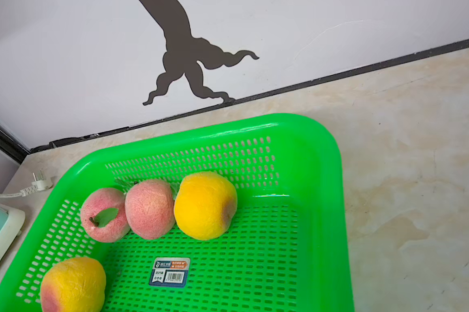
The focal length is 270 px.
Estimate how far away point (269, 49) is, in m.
0.449
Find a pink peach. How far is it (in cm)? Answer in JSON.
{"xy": [149, 197], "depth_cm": 34.1}
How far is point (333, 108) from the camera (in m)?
0.389
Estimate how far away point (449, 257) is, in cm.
24.0
